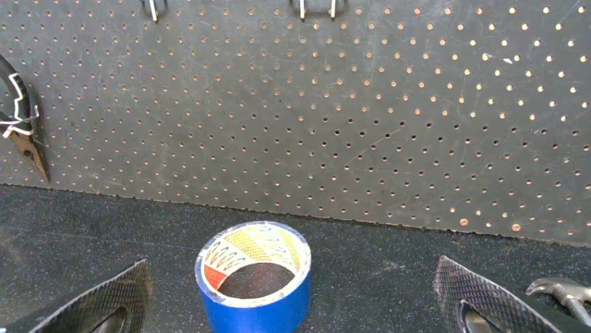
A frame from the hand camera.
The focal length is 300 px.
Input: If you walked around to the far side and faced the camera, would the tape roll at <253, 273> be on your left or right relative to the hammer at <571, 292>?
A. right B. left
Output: A
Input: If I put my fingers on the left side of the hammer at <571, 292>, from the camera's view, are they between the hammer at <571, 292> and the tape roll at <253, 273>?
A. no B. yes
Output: B
